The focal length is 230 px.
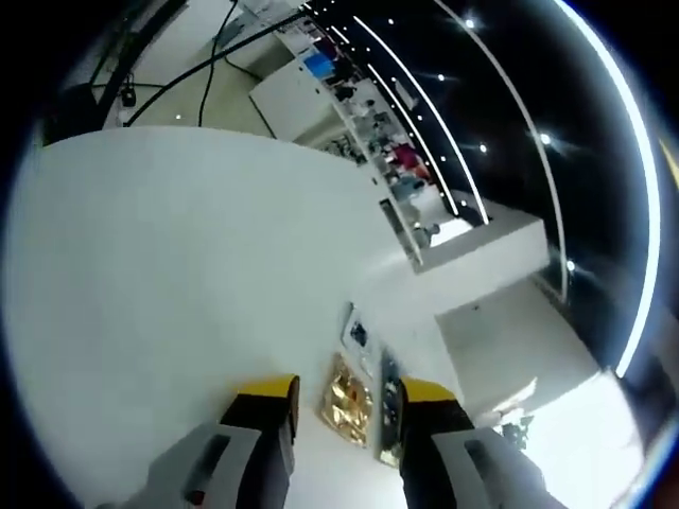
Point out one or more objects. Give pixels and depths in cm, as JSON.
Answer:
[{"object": "dark packet", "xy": [389, 408], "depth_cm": 21.2}, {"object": "small card", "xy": [355, 332], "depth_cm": 22.9}, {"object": "gold foil packet", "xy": [348, 398], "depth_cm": 16.4}, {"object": "white counter", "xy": [212, 244], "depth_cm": 11.2}, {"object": "white table", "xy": [180, 276], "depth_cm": 8.7}]

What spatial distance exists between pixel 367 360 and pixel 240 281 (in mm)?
160

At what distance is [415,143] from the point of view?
4957mm

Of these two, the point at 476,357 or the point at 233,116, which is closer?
the point at 233,116

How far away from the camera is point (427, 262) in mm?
2743

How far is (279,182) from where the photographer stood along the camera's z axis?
0.213 metres

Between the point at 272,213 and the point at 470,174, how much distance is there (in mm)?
4933

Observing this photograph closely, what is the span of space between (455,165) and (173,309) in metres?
5.597

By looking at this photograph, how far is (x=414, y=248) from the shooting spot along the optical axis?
7.898ft

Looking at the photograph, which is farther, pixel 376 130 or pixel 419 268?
pixel 376 130

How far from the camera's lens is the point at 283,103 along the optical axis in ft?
5.897

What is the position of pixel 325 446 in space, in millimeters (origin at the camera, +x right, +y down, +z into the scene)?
(-17, 114, 118)

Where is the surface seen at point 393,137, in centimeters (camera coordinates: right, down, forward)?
(108.1, -352.0, 479.5)

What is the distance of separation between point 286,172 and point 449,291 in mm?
2757

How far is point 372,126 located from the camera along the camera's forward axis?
4.332m

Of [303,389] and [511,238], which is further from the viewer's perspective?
[511,238]

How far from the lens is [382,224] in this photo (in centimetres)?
72.5

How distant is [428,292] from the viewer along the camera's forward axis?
269.7cm
